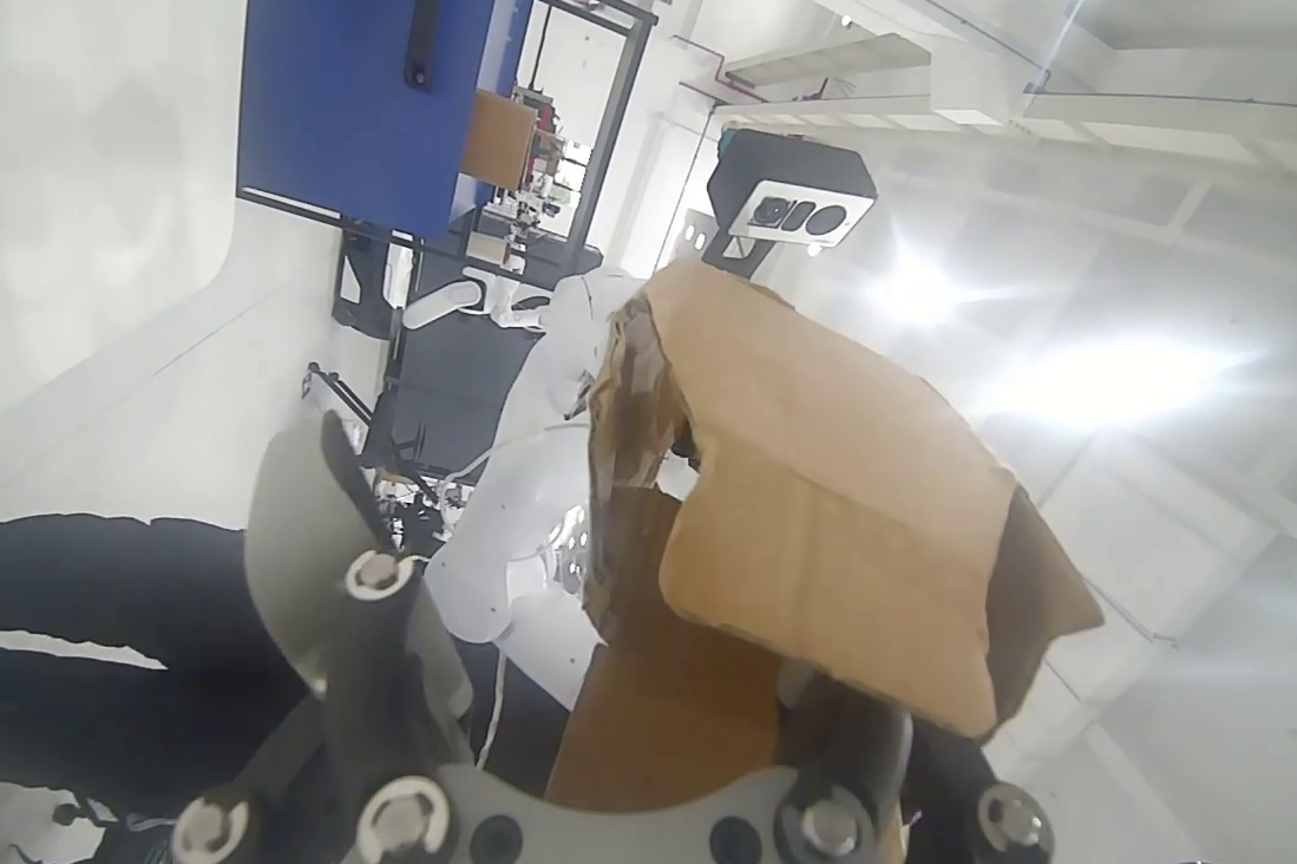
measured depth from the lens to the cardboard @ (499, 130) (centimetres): 57.6
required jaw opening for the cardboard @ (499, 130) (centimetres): 6.3
